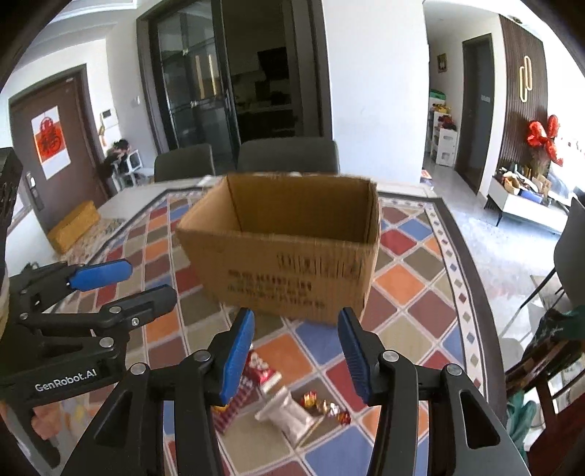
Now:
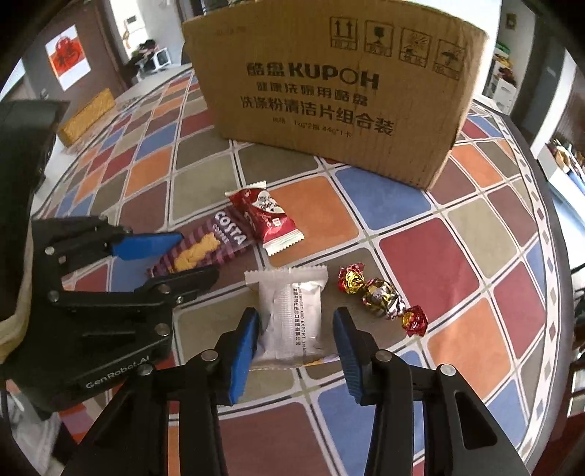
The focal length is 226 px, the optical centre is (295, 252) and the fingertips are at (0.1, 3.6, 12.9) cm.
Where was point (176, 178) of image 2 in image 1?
[187, 335]
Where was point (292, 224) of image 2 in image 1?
[273, 371]
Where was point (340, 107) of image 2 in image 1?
[291, 297]
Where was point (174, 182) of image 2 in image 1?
[187, 338]
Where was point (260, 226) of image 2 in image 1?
[257, 377]
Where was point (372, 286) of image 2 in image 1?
[317, 403]
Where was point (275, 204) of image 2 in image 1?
[262, 361]
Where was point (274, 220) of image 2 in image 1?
[263, 372]
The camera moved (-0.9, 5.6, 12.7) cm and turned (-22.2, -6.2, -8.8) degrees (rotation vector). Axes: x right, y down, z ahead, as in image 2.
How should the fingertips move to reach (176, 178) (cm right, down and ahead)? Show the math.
In image 1: (187, 335)
Lens distortion: too large to triangulate
Depth by eye ≈ 20.7 cm
Right of the camera ≈ -12.7 cm
Down from the camera ≈ -7.8 cm
Offset = (right, down, depth) − fingertips = (-12.7, -7.8, 20.7) − (0.1, 3.6, 12.9) = (-12.8, -11.4, 7.8) cm
Is that point where the fingertips would close? no
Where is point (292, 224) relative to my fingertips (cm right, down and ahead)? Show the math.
In image 1: (273, 371)
Lens distortion: too large to triangulate
Depth by eye ≈ 15.2 cm
Right of the camera = (x − centre x) × depth ÷ focal length = (292 − 295) × 15.2 ÷ 226 = -0.2 cm
Down from the camera = (y − centre y) × depth ÷ focal length = (224 − 252) × 15.2 ÷ 226 = -1.9 cm
Offset = (right, down, depth) − fingertips = (-0.2, -1.9, 15.2) − (0.1, 3.6, 12.9) = (-0.3, -5.5, 2.3) cm
Is that point where the fingertips would close? no
